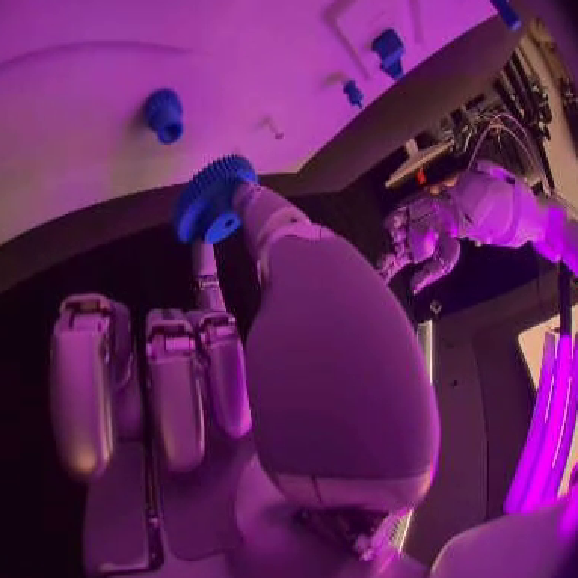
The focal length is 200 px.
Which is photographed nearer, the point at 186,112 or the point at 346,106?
the point at 186,112

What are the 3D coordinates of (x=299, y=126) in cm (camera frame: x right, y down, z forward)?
(1.6, -14.2, 19.6)

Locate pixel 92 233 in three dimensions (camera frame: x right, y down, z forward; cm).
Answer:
(-17.5, -4.2, 12.4)

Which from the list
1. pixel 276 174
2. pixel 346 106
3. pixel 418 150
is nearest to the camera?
pixel 346 106

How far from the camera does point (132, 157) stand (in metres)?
0.099

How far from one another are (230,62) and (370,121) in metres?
0.273

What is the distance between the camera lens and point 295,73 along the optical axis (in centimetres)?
12.2

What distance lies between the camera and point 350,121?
0.246 metres

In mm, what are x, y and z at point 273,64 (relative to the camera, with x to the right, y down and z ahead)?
(-5, -122, 106)

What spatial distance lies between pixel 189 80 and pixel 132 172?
0.236ft

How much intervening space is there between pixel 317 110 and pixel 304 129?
0.026m

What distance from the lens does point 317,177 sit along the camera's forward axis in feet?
1.361

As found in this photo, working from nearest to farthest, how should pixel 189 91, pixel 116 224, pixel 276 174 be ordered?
pixel 189 91
pixel 116 224
pixel 276 174

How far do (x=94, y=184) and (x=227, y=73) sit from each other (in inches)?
4.30

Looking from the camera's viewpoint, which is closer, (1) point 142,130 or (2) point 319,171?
(1) point 142,130

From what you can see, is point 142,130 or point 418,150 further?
point 418,150

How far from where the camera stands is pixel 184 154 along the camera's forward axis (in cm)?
13.5

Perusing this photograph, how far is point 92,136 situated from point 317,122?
0.221m

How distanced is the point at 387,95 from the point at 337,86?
0.381 feet

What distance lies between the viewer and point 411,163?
131.7 cm

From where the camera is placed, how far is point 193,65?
75 millimetres

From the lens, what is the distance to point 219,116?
4.87 inches

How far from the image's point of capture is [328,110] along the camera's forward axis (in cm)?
19.6
